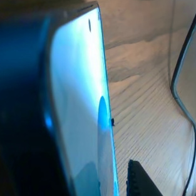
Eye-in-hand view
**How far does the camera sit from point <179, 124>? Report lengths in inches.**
Somewhere near 9.5 inches.

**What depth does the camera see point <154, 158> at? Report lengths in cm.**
The camera is 19.4 centimetres from point <154, 158>.

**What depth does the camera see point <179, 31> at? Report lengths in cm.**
Around 18.2 centimetres.

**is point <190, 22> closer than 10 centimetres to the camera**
no

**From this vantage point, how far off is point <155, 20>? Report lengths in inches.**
The camera is 5.6 inches from point <155, 20>.

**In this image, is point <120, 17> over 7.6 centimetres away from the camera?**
yes

